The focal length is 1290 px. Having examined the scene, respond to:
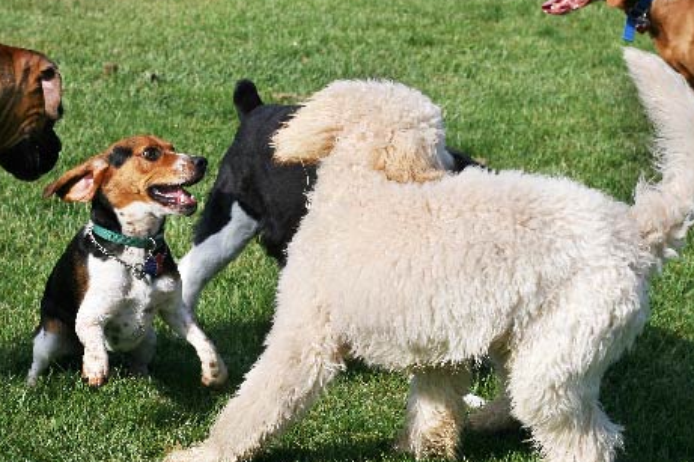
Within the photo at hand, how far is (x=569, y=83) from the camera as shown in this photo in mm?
10663

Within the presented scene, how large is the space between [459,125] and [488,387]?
3.60 meters

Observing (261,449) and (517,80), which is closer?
(261,449)

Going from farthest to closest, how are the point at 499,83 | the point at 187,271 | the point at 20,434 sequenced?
the point at 499,83
the point at 187,271
the point at 20,434

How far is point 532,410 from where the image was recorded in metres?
4.41

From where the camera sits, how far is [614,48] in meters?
12.0

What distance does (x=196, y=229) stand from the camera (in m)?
6.06

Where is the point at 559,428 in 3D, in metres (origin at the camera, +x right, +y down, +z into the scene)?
(0.73, 0.68, 4.51)

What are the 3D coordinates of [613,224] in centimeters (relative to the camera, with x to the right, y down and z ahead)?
(87, -2, 430)

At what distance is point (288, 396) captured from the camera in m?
4.53

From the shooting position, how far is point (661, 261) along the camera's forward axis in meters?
4.49

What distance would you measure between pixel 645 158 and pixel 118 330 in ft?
14.9

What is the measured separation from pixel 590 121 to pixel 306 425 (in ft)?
16.5

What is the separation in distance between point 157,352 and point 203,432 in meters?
0.92

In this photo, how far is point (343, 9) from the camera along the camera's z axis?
1278 centimetres

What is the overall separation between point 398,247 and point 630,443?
1523 mm

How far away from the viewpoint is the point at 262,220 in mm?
5805

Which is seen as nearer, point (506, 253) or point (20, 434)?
point (506, 253)

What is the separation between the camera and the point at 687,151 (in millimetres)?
4440

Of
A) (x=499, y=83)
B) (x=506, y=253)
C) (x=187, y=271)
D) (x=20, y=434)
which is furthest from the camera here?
(x=499, y=83)

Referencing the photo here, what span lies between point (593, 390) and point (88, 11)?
9060 millimetres

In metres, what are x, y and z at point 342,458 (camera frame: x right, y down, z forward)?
(-0.02, 0.88, 5.00)

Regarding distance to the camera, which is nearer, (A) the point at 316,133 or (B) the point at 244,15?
(A) the point at 316,133
